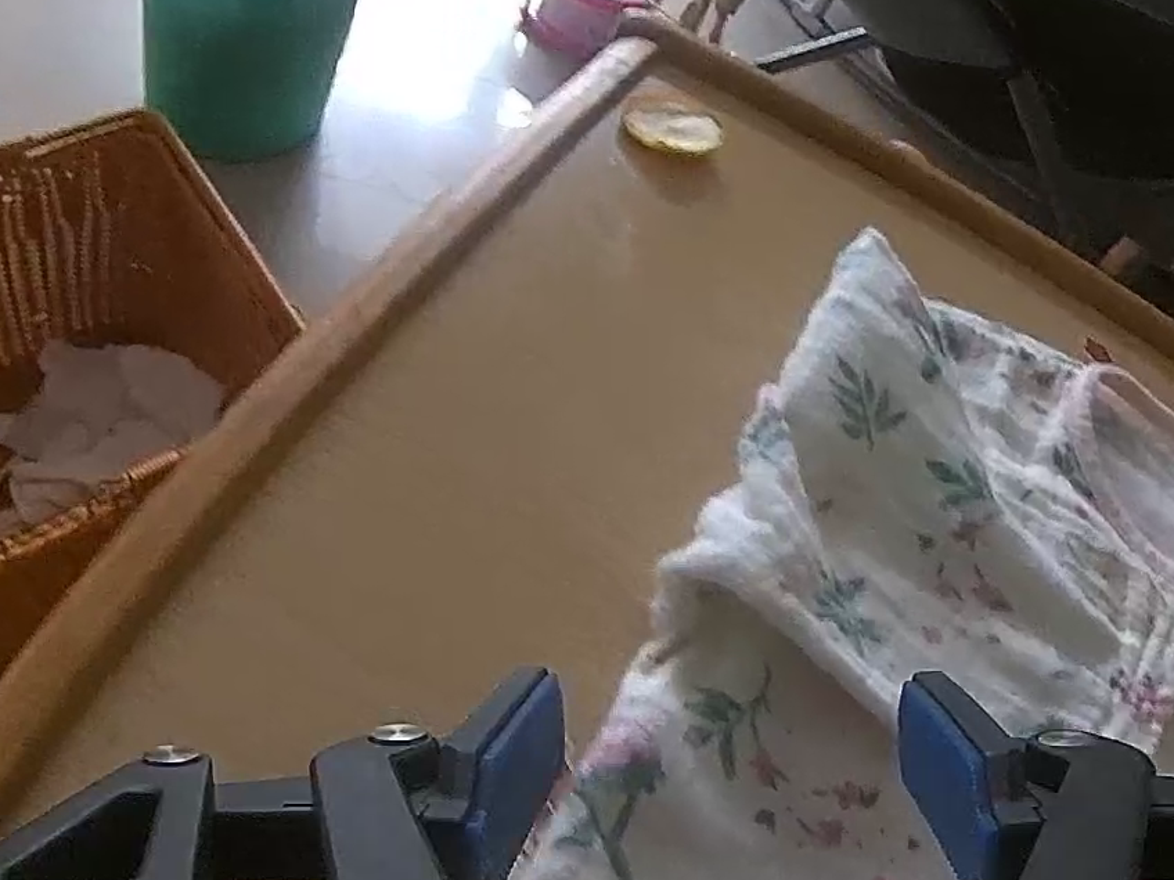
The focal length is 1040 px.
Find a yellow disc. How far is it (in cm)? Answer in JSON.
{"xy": [665, 126], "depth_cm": 33.9}
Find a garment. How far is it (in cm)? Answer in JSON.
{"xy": [987, 508], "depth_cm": 26.0}
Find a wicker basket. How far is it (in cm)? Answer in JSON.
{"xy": [26, 245], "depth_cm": 59.0}
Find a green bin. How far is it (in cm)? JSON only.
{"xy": [241, 58], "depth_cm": 77.4}
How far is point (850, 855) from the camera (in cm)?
20.1
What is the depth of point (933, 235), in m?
0.37
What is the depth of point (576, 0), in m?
1.17
